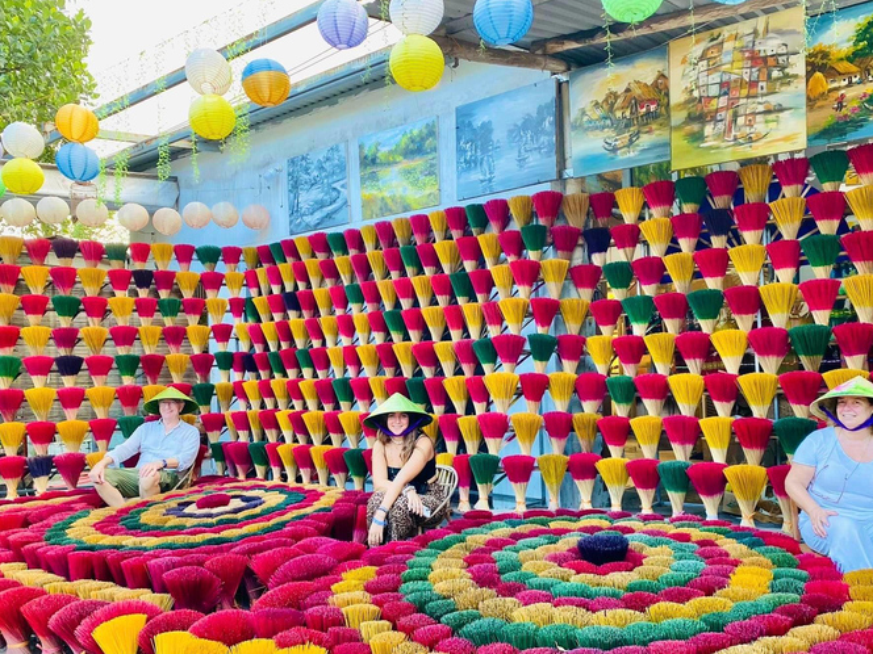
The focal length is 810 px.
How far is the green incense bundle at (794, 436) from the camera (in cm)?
359.0
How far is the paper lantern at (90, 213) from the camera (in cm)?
789.8
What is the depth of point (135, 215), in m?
7.766
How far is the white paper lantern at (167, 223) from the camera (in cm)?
791.4
